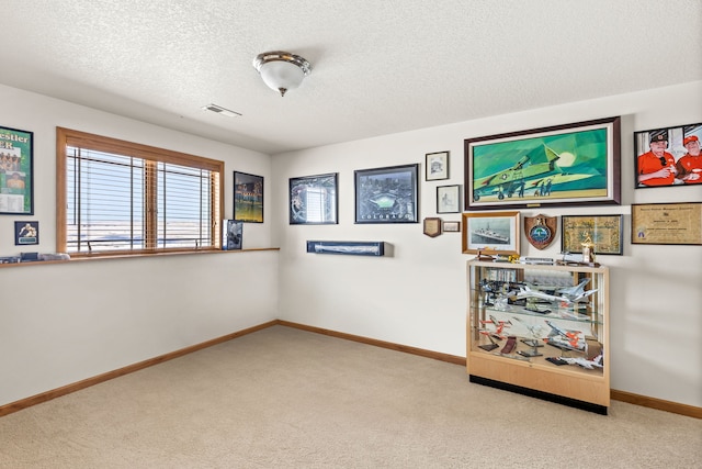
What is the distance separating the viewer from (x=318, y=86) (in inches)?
103

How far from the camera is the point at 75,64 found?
2.27m

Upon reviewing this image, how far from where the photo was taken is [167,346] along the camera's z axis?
3.61 meters

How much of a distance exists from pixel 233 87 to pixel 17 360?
264 cm

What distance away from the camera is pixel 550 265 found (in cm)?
274

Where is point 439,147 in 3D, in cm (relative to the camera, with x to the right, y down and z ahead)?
(94, -92, 364)

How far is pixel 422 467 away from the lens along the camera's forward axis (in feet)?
6.47

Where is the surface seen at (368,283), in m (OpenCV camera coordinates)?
(0.21, 0.60, 4.16)

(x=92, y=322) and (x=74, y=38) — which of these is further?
(x=92, y=322)

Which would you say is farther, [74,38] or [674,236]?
[674,236]

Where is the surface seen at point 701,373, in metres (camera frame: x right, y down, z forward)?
(2.57, 1.02, 2.51)

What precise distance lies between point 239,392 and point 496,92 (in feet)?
10.6

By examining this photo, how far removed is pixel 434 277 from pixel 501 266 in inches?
33.8

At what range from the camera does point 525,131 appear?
316cm

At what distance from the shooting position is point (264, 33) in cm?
192

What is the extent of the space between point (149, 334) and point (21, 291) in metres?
1.12

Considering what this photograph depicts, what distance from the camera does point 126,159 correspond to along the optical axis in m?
3.45

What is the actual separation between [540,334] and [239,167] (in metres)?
3.94

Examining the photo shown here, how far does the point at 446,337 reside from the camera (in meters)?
3.59

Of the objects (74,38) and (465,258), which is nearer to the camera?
(74,38)

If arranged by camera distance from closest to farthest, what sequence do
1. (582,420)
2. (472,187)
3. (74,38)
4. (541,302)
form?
(74,38) → (582,420) → (541,302) → (472,187)

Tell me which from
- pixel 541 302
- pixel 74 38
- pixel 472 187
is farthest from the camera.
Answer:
pixel 472 187

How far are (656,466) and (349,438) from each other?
1.79 metres
